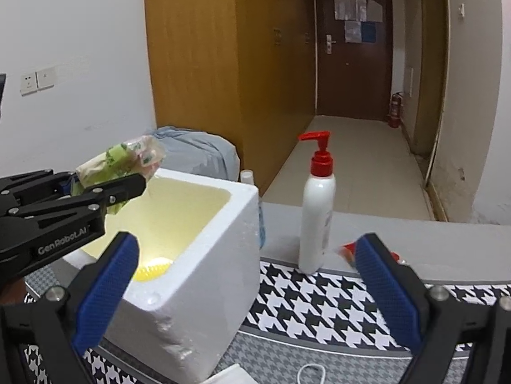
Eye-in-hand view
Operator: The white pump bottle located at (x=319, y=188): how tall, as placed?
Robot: 6.4 in
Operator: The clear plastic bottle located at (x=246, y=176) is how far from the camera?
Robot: 15.4 in
